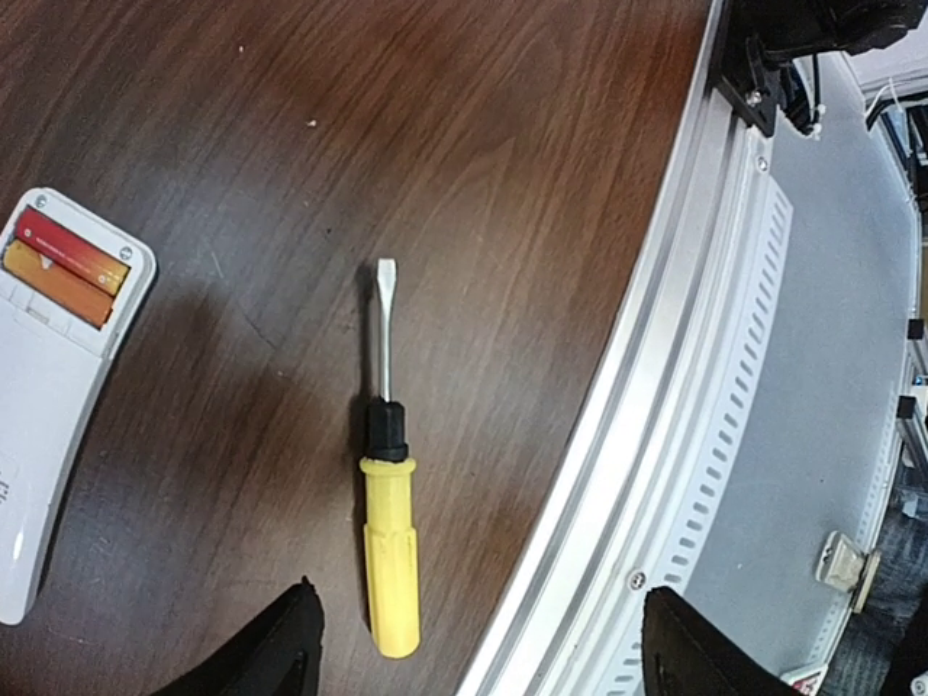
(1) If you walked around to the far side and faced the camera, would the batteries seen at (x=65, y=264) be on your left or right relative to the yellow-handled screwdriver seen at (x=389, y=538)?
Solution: Right.
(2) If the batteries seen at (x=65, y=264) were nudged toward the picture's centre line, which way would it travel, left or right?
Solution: Right.
